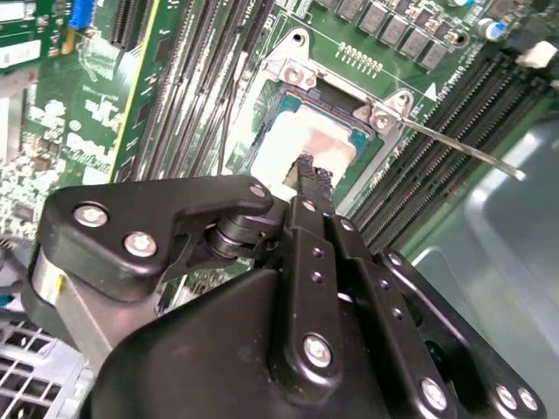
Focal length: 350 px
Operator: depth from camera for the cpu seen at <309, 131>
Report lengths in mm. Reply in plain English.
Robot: It's roughly 164 mm from the lens.
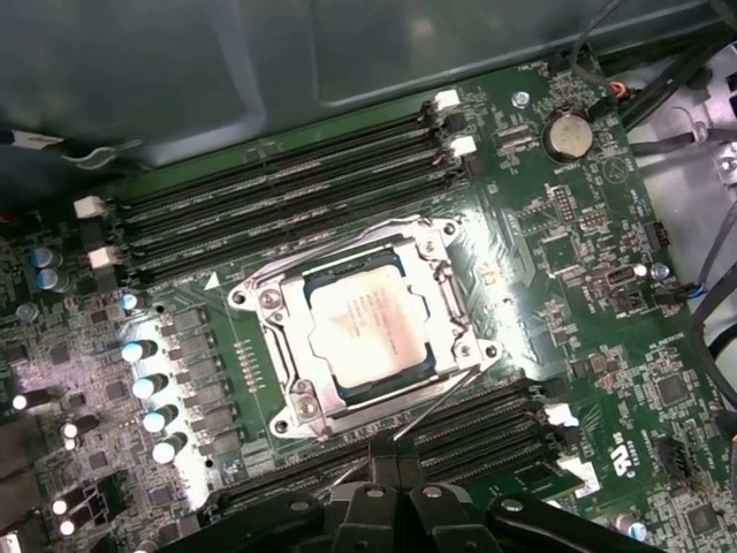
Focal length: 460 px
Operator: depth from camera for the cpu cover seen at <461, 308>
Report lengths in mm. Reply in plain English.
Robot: It's roughly 193 mm from the lens.
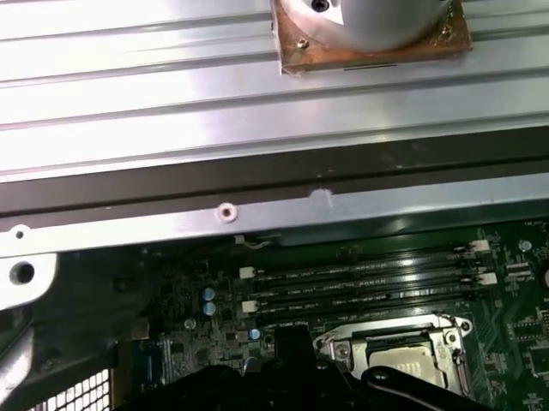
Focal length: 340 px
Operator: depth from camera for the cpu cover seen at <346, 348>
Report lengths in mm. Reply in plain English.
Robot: It's roughly 209 mm from the lens.
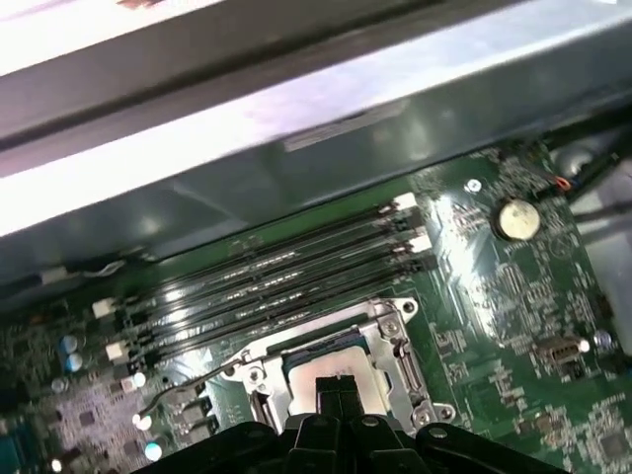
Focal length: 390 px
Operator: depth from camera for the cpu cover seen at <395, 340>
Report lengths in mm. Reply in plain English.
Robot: It's roughly 191 mm from the lens.
